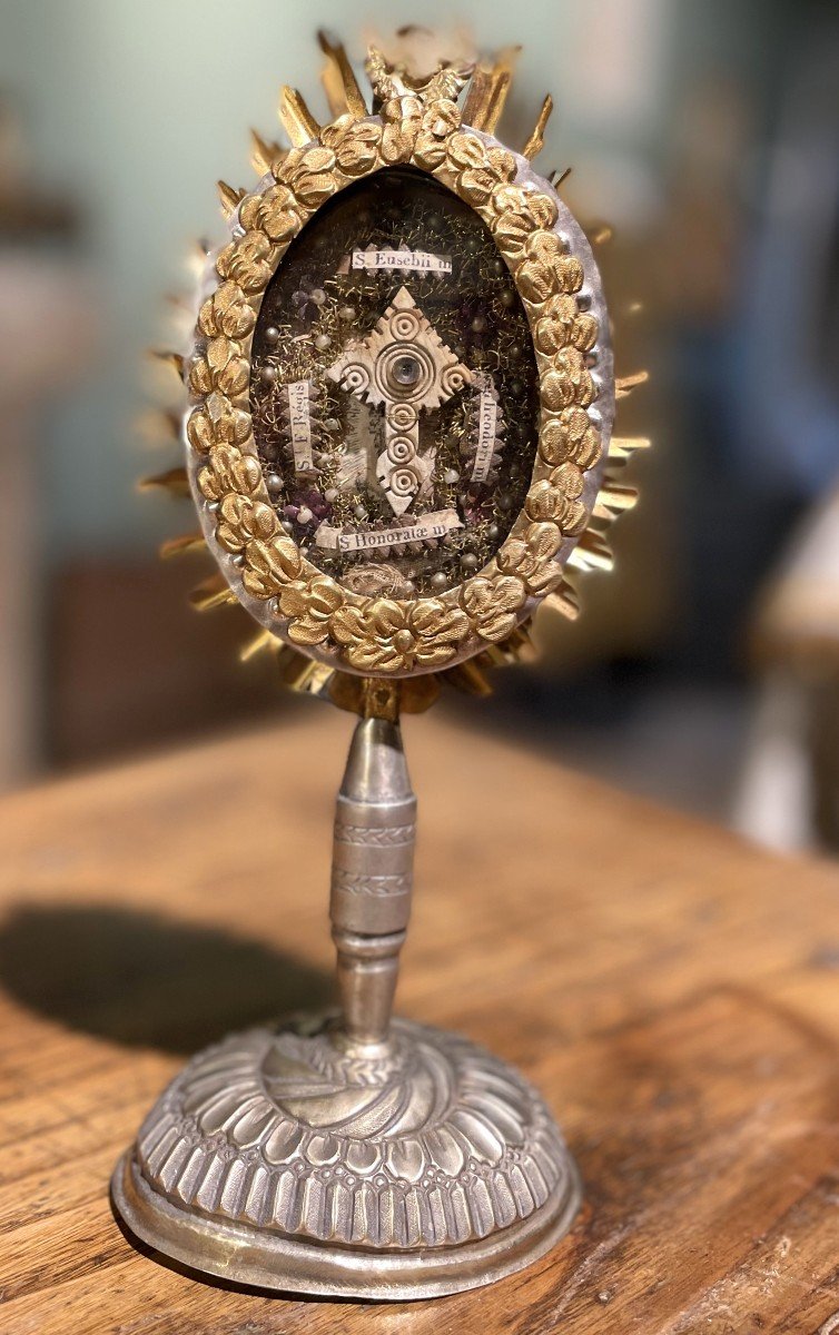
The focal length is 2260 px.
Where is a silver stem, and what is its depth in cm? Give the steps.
Pixel: (373, 876)
Edges: (365, 1041), (378, 719)
Size in pixels = sqrt((378 - 365)^2 + (1041 - 719)^2) = 322 px
Physical size ≈ 5.5 cm
Depth = focal length * physical size / size in pixels = 2260 * 5.5 / 322 = 38.6 cm
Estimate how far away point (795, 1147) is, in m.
0.431
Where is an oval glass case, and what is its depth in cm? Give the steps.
Pixel: (398, 389)
Edges: (382, 674), (414, 94)
Size in pixels = sqrt((414 - 382)^2 + (674 - 94)^2) = 581 px
Physical size ≈ 9.4 cm
Depth = focal length * physical size / size in pixels = 2260 * 9.4 / 581 = 36.6 cm
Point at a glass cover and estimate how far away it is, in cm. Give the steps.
Pixel: (395, 388)
Edges: (392, 168), (400, 596)
Size in pixels = sqrt((400 - 392)^2 + (596 - 168)^2) = 428 px
Physical size ≈ 6.9 cm
Depth = focal length * physical size / size in pixels = 2260 * 6.9 / 428 = 36.4 cm
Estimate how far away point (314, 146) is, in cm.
35.7
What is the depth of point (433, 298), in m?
0.361
